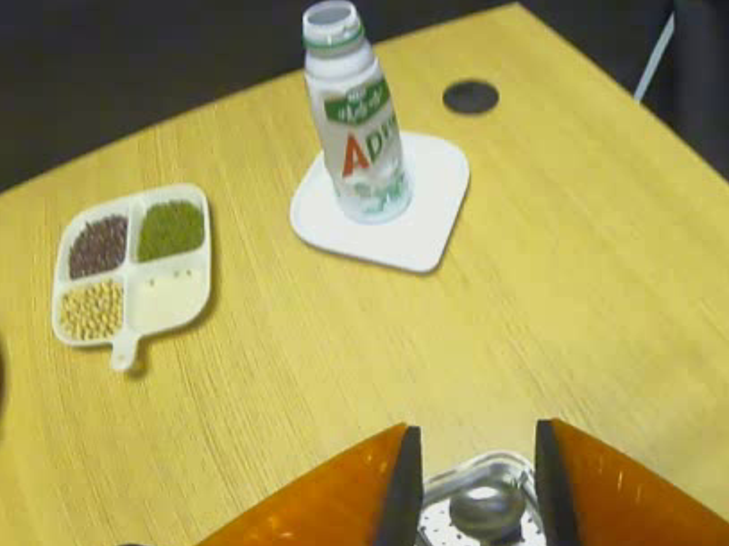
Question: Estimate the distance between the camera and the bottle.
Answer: 38.8cm

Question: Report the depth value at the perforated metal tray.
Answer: 31.3cm

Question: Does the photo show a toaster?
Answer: no

